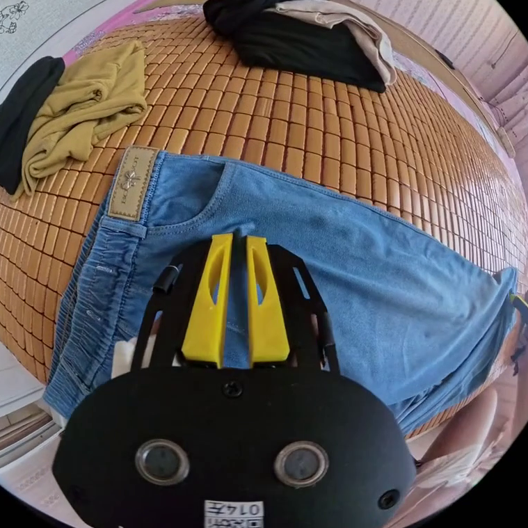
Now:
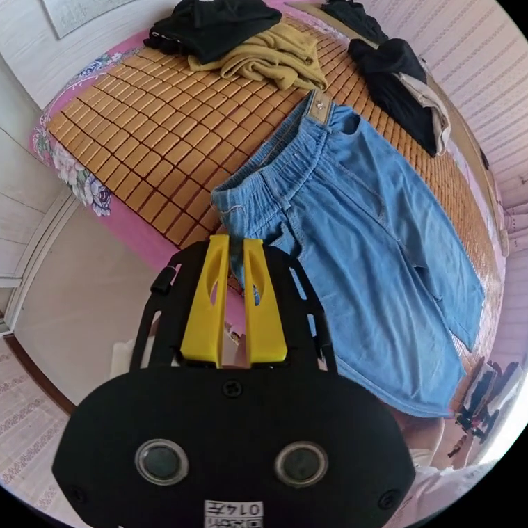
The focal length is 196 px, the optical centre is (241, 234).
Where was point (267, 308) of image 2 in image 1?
moved
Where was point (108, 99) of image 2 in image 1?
out of view
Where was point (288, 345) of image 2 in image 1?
on the gripper
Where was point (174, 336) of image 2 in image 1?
on the gripper
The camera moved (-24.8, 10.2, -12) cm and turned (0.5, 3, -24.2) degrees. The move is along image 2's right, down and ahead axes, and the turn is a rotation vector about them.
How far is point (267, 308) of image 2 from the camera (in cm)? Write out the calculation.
Match in image 1: it moved, so can't triangulate
Depth: about 7.6 cm
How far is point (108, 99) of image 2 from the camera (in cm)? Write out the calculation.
Match in image 1: out of view, so can't triangulate
Depth: about 25.7 cm
